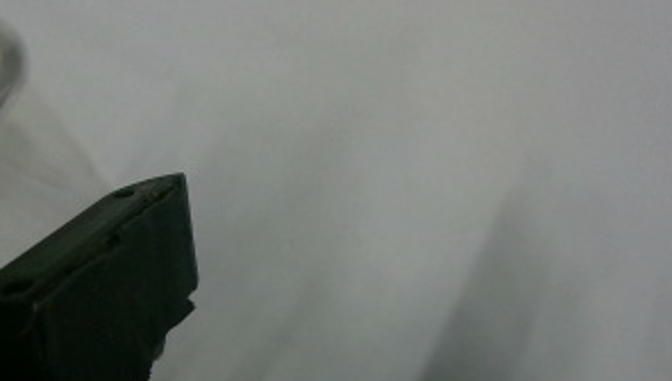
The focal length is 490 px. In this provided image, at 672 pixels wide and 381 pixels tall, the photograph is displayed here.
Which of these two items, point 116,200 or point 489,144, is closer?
point 116,200

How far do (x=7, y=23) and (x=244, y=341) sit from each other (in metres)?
0.13

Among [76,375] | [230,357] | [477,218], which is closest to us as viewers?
[76,375]

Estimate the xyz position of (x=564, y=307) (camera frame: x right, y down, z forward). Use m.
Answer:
(0.067, 0.035, 0.140)

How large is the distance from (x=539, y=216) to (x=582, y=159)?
1.17 inches

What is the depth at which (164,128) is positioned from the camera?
15.7cm

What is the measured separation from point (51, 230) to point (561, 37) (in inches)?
7.35

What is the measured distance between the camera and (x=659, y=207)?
156 millimetres

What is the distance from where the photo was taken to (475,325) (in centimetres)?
13.6

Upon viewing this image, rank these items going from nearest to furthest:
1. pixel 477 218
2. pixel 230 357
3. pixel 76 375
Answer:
1. pixel 76 375
2. pixel 230 357
3. pixel 477 218

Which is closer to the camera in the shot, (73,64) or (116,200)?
(116,200)

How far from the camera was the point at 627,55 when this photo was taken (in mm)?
185

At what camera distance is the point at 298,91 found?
16.7 cm

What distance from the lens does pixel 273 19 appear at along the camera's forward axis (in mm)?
180

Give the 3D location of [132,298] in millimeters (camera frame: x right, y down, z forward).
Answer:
(-29, 16, 75)

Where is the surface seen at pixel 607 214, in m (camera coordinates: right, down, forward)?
(0.090, 0.008, 0.154)

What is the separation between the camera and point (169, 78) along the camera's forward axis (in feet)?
0.54

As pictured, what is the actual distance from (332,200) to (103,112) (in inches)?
2.97

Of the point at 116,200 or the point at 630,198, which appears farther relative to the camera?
the point at 630,198

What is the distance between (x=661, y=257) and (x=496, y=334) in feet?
0.21

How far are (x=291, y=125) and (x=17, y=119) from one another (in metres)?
0.08

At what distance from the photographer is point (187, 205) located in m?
0.09

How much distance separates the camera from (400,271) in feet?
0.47
